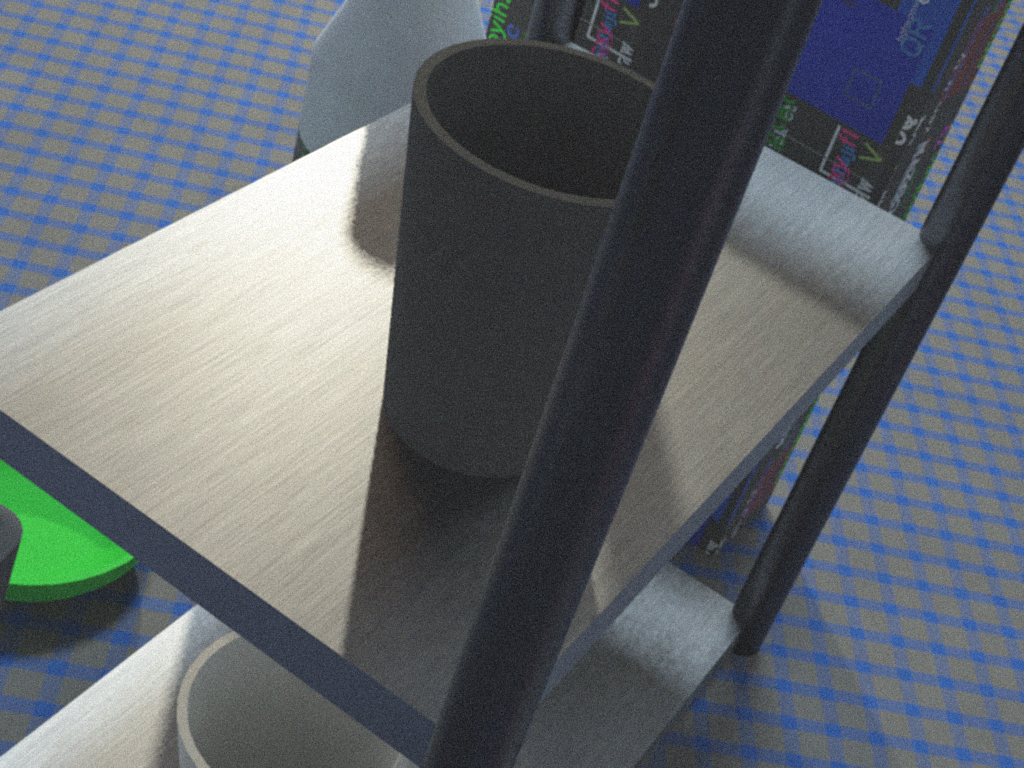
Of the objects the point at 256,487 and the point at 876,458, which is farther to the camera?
the point at 876,458

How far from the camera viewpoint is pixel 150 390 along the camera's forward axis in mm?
399

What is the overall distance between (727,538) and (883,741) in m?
0.120

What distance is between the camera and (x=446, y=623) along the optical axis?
1.192 feet

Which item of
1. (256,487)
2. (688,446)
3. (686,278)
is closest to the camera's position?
(686,278)

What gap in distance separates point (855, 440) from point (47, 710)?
1.069 feet

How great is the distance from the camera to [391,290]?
45.7cm

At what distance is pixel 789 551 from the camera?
0.648m

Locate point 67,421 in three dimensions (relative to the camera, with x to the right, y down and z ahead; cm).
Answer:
(-11.0, 0.9, 38.3)

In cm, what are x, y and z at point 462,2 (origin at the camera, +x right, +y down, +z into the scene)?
(-1.9, -14.8, 60.3)

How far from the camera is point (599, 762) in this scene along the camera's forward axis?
0.604 metres

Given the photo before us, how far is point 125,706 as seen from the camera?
1.873 ft

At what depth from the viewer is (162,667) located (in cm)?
58.8

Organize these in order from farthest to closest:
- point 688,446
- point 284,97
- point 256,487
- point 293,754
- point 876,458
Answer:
1. point 284,97
2. point 876,458
3. point 293,754
4. point 688,446
5. point 256,487

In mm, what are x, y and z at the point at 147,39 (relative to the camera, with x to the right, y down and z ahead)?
(-228, -215, 968)

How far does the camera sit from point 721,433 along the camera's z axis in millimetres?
443

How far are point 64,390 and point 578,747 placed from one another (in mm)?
293

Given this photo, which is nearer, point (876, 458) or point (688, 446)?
point (688, 446)

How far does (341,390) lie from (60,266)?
0.410 metres

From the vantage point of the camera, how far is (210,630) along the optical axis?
1.991ft

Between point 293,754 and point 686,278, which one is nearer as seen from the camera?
point 686,278

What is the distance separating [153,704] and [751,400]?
0.261 metres

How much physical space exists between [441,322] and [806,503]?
0.299 metres
